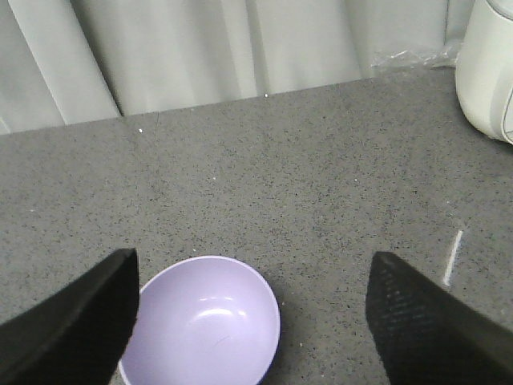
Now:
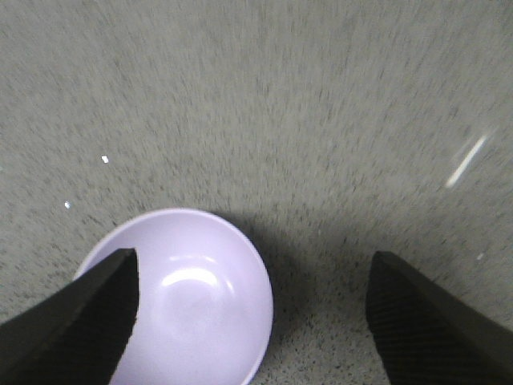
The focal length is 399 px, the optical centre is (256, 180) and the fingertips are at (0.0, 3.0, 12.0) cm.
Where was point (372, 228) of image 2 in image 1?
[359, 278]
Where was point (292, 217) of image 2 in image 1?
[294, 273]
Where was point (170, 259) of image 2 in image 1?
[199, 299]
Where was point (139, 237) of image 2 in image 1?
[174, 280]
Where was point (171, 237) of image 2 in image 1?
[199, 281]
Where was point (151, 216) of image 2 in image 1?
[183, 263]
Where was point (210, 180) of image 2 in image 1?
[228, 249]
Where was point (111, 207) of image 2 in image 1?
[150, 272]
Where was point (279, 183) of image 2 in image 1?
[283, 248]
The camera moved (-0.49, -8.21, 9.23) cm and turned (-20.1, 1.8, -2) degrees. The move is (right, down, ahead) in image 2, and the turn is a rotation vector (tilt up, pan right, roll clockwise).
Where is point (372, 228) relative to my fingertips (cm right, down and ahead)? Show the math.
Match in image 1: (359, 278)
Lens distortion: small
Corrected for the turn = (359, 278) rotated by (20.1, -1.8, 2) degrees = (342, 139)
Parallax in y = 139 − 228 = -89 px
Pixels from centre = 139 − 180 = -41 px
Depth = (focal length × move down − pixels from centre × move ahead) / parallax = (399 × (-8.21) − (-41) × 9.23) / (-89) = (-3275.79 − (-378.43)) / (-89) = -2897.36 / (-89) = 32.6 cm
Right of the camera = (x − centre x) × depth / focal length = (372 − 256) × 32.6 / 399 = 9.5 cm
Down from the camera = (y − centre y) × depth / focal length = (228 − 180) × 32.6 / 399 = 3.9 cm
Offset = (right, down, depth) − fingertips = (9.5, 3.9, 32.6) − (0.0, 3.0, 12.0) = (9.5, 0.9, 20.6) cm
Between the fingers? no
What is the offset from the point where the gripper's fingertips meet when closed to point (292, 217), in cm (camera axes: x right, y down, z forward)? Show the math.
Match in image 1: (294, 273)
Lens distortion: small
Corrected for the turn = (294, 273) rotated by (20.1, -1.8, 2) degrees = (280, 132)
Parallax in y = 132 − 217 = -85 px
Pixels from centre = 132 − 180 = -48 px
Depth = (focal length × move down − pixels from centre × move ahead) / parallax = (399 × (-8.21) − (-48) × 9.23) / (-85) = (-3275.79 − (-443.04)) / (-85) = -2832.75 / (-85) = 33.3 cm
Right of the camera = (x − centre x) × depth / focal length = (292 − 256) × 33.3 / 399 = 3.0 cm
Down from the camera = (y − centre y) × depth / focal length = (217 − 180) × 33.3 / 399 = 3.1 cm
Offset = (right, down, depth) − fingertips = (3.0, 3.1, 33.3) − (0.0, 3.0, 12.0) = (3.0, 0.1, 21.3) cm
Between the fingers? no
